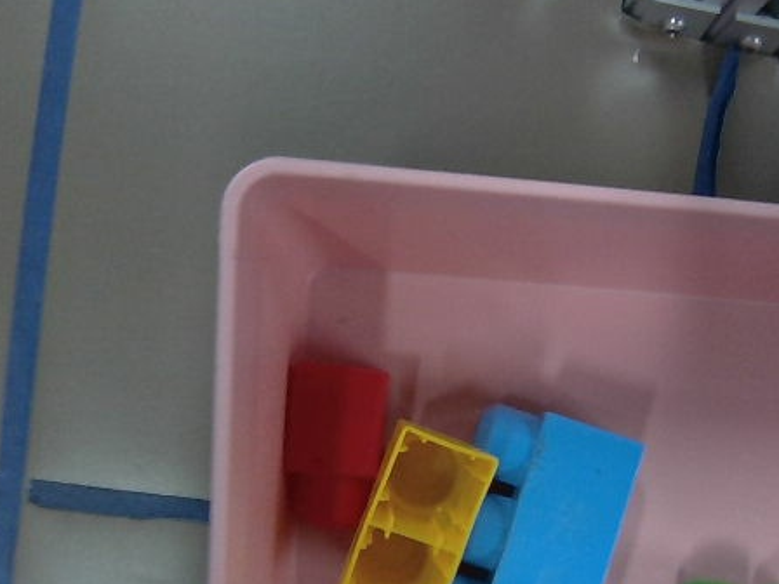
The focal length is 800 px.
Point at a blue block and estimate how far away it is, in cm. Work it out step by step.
Position in the image: (576, 470)
Edges: (475, 530), (608, 567)
Apparent size = √((608 − 475)² + (567 − 530)²) = 138 px
True size ≈ 5.1 cm
Depth = focal length × true size ÷ apparent size = 800 × 5.1 ÷ 138 = 29.6 cm
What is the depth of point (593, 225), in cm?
25.2
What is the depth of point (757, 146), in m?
0.352
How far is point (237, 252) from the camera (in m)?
0.220
